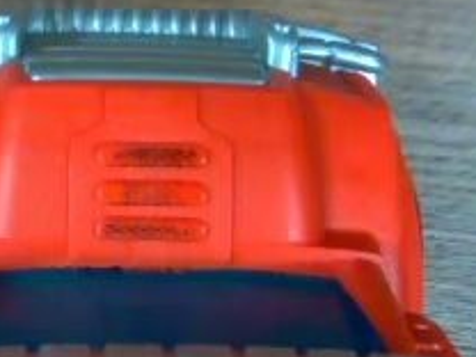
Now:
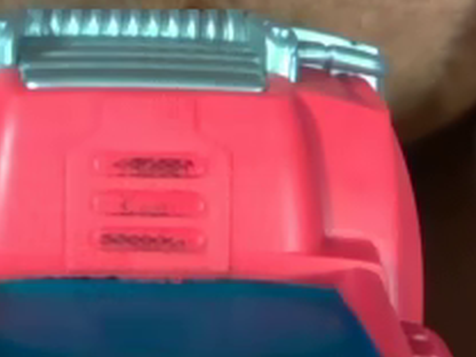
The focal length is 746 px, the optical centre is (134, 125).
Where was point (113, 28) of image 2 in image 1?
moved
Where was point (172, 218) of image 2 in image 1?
moved
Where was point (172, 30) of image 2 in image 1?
moved
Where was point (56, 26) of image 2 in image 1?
moved
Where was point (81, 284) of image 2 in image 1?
moved
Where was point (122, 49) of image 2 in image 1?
moved
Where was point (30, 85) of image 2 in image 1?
moved
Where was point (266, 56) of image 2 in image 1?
moved
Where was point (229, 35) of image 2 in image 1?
moved
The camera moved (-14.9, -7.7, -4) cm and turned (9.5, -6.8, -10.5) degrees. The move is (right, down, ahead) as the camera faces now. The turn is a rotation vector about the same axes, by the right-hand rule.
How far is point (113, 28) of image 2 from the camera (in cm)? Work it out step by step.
In image 1: it moved, so can't triangulate
Estimated depth ~ 8.4 cm
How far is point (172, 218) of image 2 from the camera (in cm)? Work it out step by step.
In image 1: it moved, so can't triangulate
Estimated depth ~ 7.6 cm
